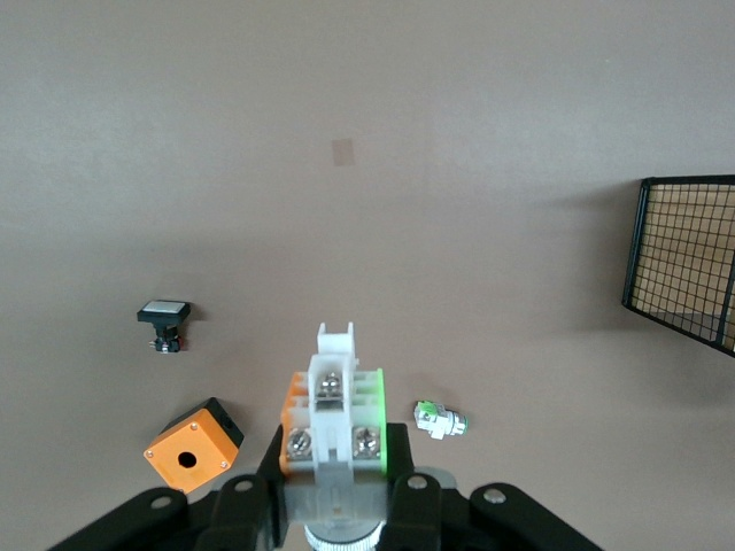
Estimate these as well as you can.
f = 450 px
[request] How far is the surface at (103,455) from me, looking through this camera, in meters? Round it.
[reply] It's about 0.58 meters away.
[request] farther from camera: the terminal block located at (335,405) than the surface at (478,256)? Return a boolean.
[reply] False
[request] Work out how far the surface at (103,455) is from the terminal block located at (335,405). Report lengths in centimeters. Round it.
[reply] About 60 centimeters, straight-line.
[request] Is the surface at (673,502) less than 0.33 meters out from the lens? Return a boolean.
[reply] False
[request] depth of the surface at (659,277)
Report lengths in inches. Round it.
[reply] 20 inches from the camera.
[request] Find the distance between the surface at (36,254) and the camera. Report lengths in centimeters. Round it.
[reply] Around 52 centimeters.
